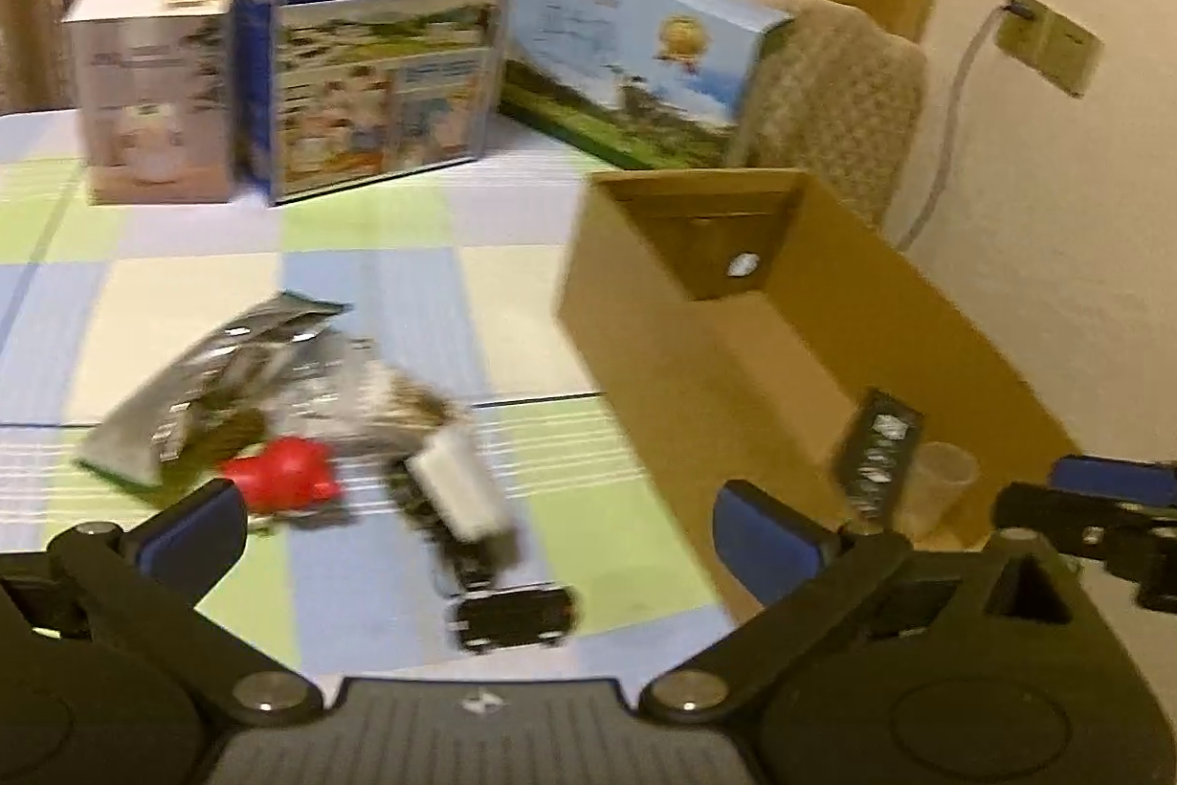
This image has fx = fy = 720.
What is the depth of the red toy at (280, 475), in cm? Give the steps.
Actual size ≈ 4.2 cm
Opposite edges: (269, 442), (293, 514)
Size in pixels = √((293 − 269)² + (514 − 442)²) = 76 px
Distance = focal length × actual size / size in pixels = 720 × 4.2 / 76 = 39.8 cm
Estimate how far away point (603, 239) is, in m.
0.467
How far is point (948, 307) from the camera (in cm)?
42.3
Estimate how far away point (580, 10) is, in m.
0.689
